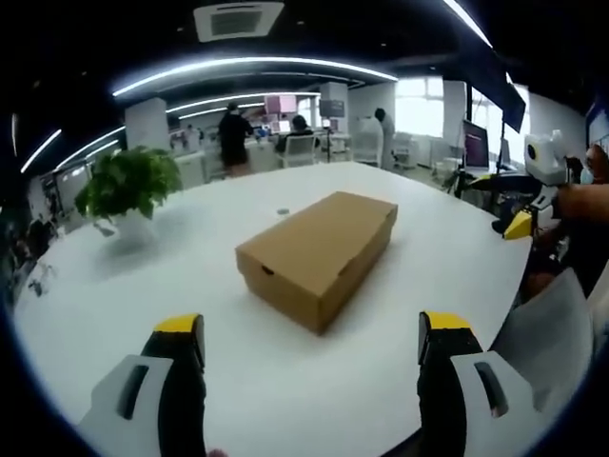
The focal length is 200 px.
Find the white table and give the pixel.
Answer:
(133, 286)

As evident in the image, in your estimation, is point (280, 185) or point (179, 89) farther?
point (179, 89)

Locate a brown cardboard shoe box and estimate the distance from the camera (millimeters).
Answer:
(318,252), 272 millimeters

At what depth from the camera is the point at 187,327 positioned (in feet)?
0.249

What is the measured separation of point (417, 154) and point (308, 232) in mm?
5199

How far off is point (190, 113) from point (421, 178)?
637.4 centimetres

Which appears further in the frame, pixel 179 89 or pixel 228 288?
pixel 179 89

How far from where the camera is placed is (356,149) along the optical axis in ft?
10.517

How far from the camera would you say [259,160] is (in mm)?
2937

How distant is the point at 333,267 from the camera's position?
24.6cm

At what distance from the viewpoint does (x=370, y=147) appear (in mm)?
3259

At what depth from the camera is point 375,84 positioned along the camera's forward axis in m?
4.947

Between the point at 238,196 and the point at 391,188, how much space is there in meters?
0.631

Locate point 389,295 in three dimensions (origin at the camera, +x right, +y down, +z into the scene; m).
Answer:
(0.130, 0.115, 0.306)

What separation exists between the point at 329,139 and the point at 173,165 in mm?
3726

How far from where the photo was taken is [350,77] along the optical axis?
4794 mm

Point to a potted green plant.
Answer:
[128,186]

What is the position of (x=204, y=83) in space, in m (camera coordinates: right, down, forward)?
(-2.881, -3.829, 3.767)

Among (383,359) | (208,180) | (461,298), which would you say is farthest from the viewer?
(208,180)

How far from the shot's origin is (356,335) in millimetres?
246
